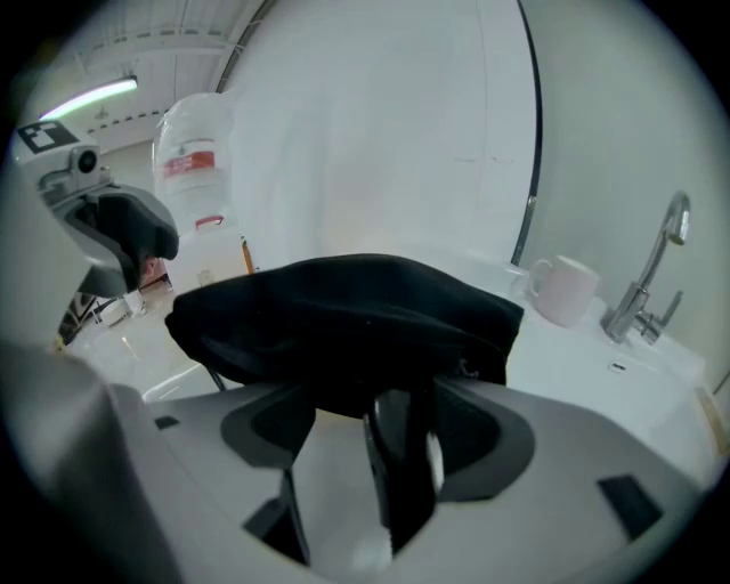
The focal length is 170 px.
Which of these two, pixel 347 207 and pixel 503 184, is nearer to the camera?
pixel 503 184

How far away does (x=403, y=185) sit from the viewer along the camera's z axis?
36.2cm

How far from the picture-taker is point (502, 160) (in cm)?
21.9

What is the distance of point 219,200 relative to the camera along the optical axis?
0.495 meters

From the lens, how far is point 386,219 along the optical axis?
423 millimetres

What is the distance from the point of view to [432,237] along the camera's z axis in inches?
14.35

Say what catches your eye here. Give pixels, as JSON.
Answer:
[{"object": "bag", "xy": [341, 307]}]

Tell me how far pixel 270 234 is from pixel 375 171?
68.9 cm

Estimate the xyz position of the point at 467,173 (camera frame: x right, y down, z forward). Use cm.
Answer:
(19.5, -22.6, 27.0)

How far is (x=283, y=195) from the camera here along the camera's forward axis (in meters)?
0.686

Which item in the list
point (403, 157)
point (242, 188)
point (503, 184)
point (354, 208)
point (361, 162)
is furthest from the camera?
point (242, 188)

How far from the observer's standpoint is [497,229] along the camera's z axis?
27.3cm

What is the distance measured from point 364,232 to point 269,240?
640 millimetres

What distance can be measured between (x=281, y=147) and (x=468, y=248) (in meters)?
0.843

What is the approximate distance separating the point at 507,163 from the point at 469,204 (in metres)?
0.108

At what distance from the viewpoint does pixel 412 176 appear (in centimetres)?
34.0

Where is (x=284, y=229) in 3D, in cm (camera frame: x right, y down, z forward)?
(-39.9, -29.1, 76.4)

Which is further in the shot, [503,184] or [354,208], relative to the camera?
[354,208]
